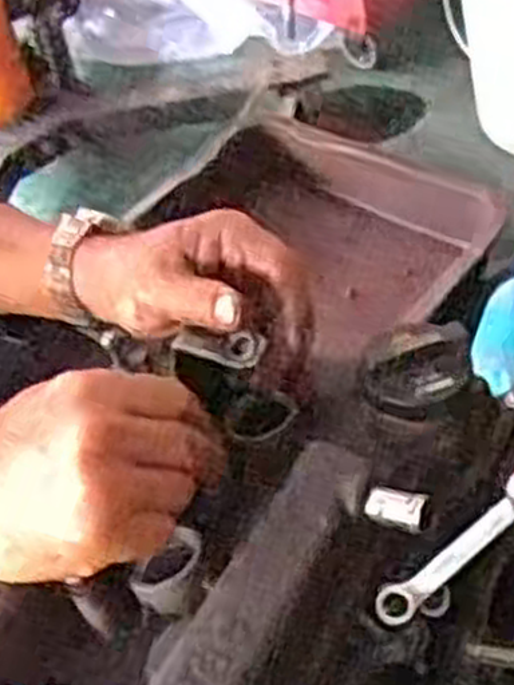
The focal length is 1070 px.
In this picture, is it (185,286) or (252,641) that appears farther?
(185,286)

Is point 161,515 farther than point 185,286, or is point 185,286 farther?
point 185,286

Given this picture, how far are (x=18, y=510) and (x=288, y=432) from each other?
13.8 centimetres

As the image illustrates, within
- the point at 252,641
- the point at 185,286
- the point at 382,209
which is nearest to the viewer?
the point at 252,641

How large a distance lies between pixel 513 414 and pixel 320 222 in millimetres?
1030

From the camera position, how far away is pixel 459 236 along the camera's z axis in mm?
1462

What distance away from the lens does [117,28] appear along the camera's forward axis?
195.3 cm

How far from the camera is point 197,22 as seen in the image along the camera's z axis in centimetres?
190.1

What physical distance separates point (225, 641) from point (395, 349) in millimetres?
156

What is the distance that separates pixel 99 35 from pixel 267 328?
1.546 m

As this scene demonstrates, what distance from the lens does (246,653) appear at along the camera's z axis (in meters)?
0.418

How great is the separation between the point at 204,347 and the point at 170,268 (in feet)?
0.145

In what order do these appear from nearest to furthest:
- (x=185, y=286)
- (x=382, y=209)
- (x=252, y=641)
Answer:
1. (x=252, y=641)
2. (x=185, y=286)
3. (x=382, y=209)

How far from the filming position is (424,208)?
1475 millimetres

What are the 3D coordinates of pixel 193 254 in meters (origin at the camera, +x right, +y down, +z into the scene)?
(-0.029, -0.041, 0.515)

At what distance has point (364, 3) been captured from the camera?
166.9 cm

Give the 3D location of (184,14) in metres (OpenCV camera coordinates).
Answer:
(-0.124, -0.572, 1.907)

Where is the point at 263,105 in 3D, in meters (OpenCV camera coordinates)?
(0.011, -0.357, 1.629)

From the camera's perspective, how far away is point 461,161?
1555mm

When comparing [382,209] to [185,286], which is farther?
[382,209]

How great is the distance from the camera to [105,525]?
1.406 feet

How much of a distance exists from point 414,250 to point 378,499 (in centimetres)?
108.6

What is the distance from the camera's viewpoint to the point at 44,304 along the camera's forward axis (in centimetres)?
60.3
